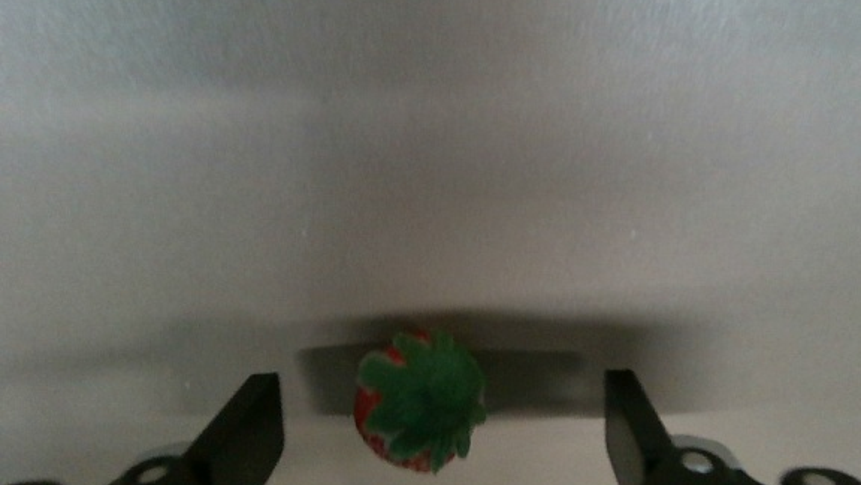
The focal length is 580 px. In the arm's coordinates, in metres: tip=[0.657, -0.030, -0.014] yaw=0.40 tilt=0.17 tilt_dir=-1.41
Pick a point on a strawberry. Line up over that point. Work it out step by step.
Strawberry: at (416, 410)
Where the gripper would land: (444, 383)
Error right in the image ≈ -0.003 m
Error up in the image ≈ 0.012 m, after correcting for the viewing angle (in raw pixels, the point is below the landing spot)
Image right, in the arm's axes = (cos(yaw), sin(yaw)) = (cos(0.40), sin(0.40)) = (0.921, 0.389)
Image up, in the arm's axes = (-sin(yaw), cos(yaw)) = (-0.389, 0.921)
Move = error right × image right + error up × image up = -0.003 × (0.921, 0.389) + 0.012 × (-0.389, 0.921) = (-0.007, 0.010) m
New position = tip + move = (0.657, -0.030) + (-0.007, 0.010) = (0.650, -0.020) m
Length of the move = √((-0.007)² + 0.010²) = 0.012 m
Lined up already (within 0.02 m)? 0.012 < 0.02, so yes
